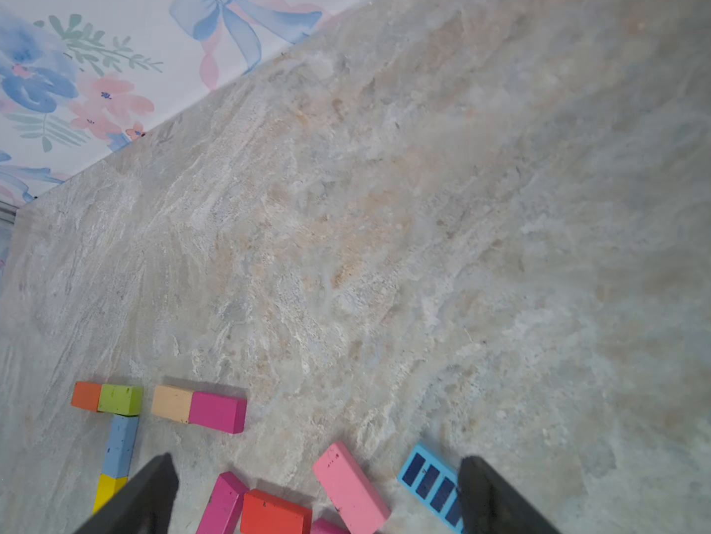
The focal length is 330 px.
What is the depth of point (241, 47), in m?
0.445
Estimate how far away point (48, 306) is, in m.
0.555
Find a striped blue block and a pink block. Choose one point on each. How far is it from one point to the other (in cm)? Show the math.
Striped blue block: pixel (428, 484), depth ≈ 23.3 cm
Pink block: pixel (352, 492), depth ≈ 25.4 cm
Gap in the image plane ≈ 5.4 cm
Depth gap = 25.4 - 23.3 = 2.1 cm
Distance = sqrt(gap in the image plane^2 + depth gap^2) = sqrt(5.4^2 + 2.1^2) = 5.8 cm
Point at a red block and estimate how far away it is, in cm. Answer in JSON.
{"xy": [276, 521], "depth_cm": 27.6}
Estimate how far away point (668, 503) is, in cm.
18.9
